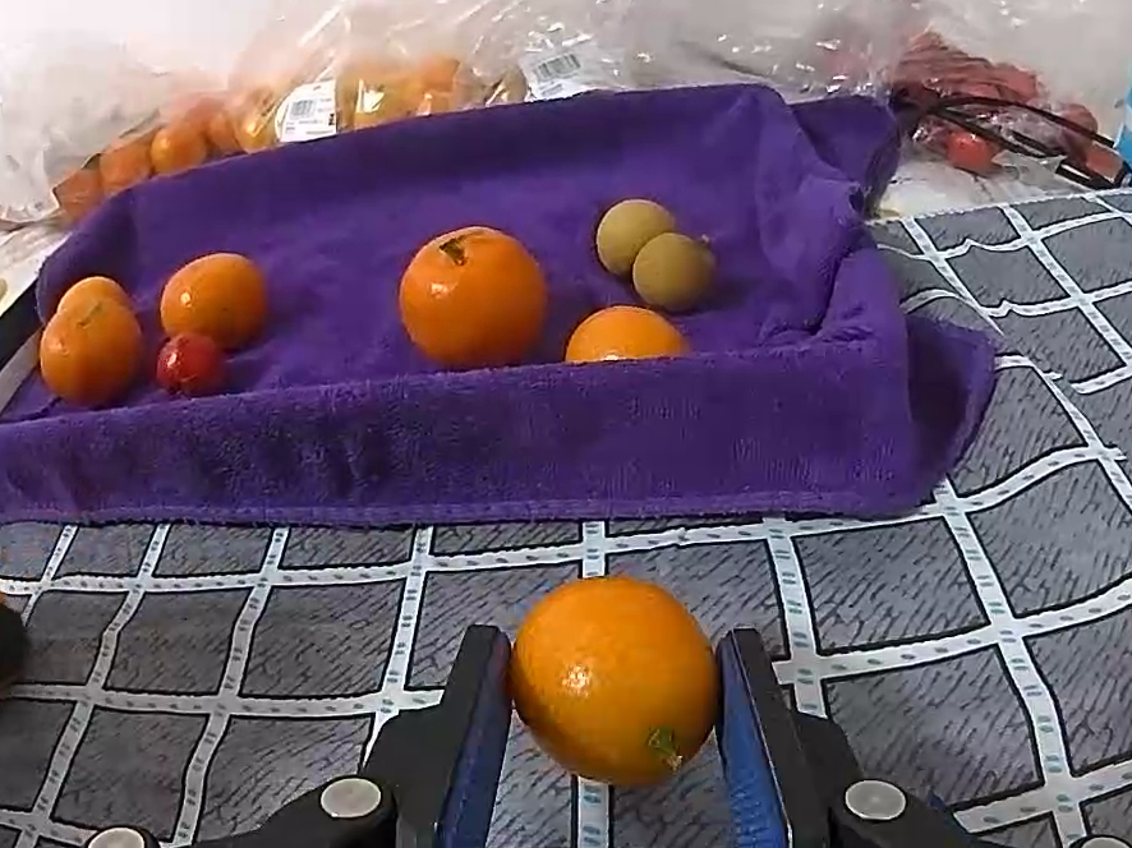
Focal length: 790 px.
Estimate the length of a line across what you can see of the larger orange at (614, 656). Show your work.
Real size ≈ 3.1 cm
Edges: (614, 576), (614, 783)
Size in the image = 783 − 576 = 207 px
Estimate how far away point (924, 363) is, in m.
0.196
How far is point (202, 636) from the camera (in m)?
0.171
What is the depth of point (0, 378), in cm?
25.3
